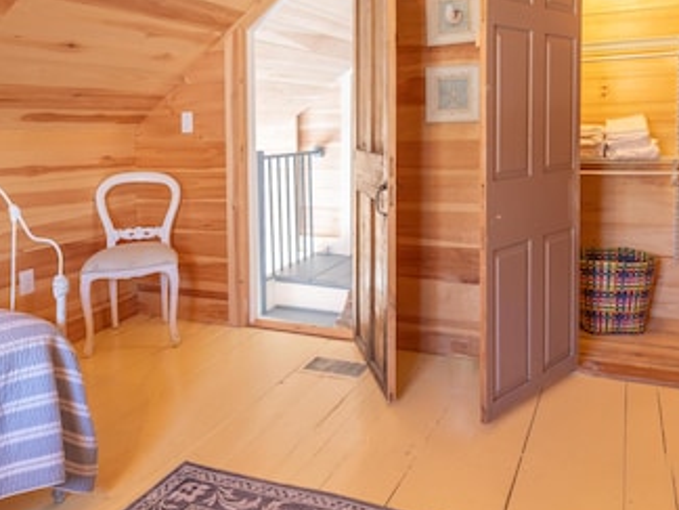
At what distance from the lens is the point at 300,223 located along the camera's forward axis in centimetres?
573

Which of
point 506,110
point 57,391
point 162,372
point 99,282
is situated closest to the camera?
point 57,391

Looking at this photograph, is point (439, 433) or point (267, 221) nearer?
point (439, 433)

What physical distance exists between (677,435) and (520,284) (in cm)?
80

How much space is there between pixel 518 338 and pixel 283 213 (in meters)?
3.03

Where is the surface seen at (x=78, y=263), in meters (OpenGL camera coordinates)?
(-1.47, -0.04, -3.82)

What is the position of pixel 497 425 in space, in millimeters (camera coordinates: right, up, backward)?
(631, -666, -2674)

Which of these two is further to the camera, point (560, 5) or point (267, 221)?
point (267, 221)

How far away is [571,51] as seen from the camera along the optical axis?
2.88 m

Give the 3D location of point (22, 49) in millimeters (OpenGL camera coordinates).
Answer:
(-1350, 880, -2809)

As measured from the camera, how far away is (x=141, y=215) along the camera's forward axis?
13.6ft

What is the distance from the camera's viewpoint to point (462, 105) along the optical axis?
320cm

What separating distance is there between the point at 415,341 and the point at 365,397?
657mm

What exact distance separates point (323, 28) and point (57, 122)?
2015 millimetres

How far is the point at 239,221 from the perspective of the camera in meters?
3.84

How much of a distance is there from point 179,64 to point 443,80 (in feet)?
4.97

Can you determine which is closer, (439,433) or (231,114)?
(439,433)

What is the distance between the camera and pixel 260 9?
3.58m

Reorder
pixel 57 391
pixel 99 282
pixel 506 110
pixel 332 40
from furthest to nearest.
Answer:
pixel 332 40 → pixel 99 282 → pixel 506 110 → pixel 57 391

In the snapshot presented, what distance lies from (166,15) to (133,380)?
1761mm

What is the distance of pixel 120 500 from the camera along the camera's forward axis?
2.20 meters

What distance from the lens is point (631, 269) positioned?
3.43m

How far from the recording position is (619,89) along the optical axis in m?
3.67
